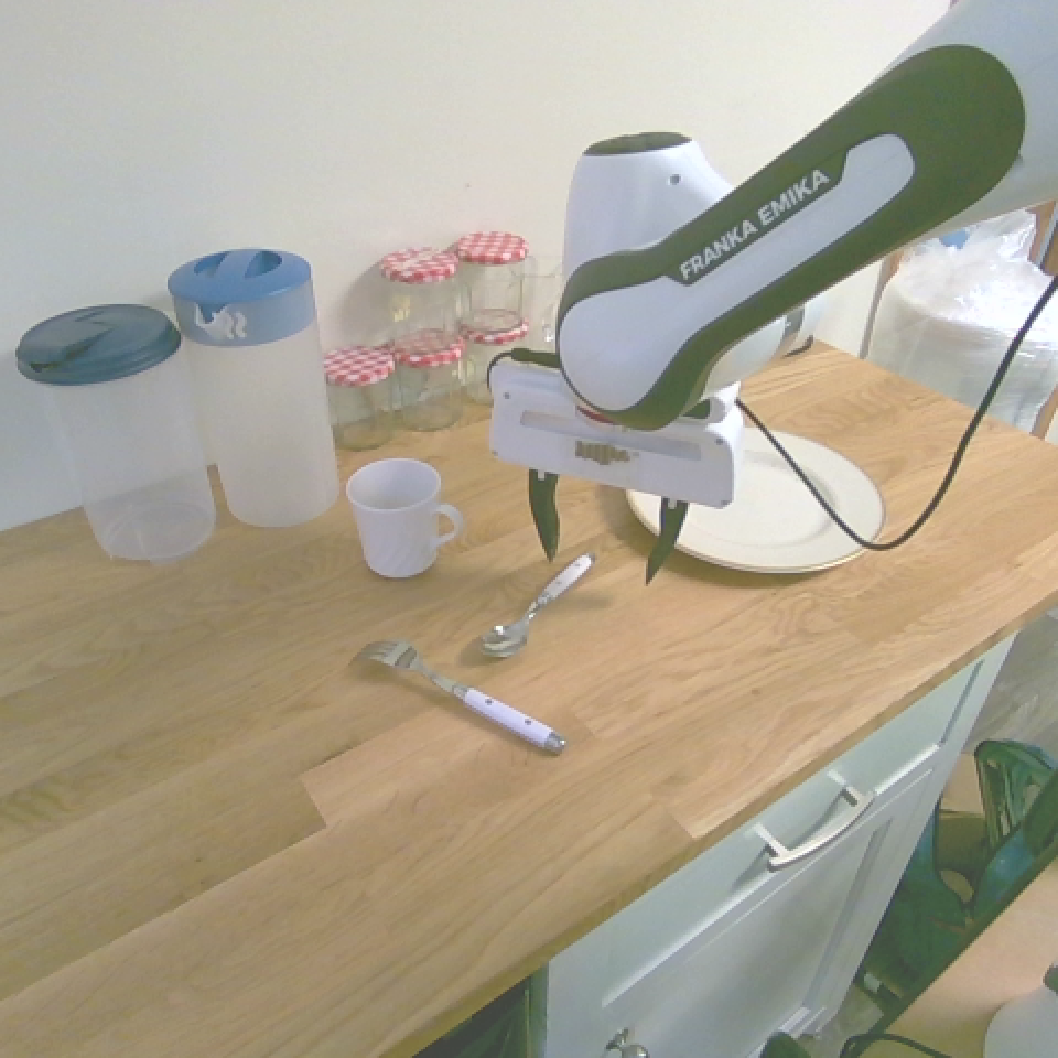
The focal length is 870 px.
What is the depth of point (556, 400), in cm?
65.8
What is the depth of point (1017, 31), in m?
0.325
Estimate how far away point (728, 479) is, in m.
0.633
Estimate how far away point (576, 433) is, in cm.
66.8
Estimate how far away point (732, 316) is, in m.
0.417
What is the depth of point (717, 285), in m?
0.417
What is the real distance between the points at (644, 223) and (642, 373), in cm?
13.3
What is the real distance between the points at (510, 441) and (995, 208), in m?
0.398
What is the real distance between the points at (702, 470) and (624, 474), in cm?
6.1
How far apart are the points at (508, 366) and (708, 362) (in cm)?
25.8
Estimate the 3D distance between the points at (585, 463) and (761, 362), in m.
0.196
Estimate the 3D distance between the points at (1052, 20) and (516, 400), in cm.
41.2
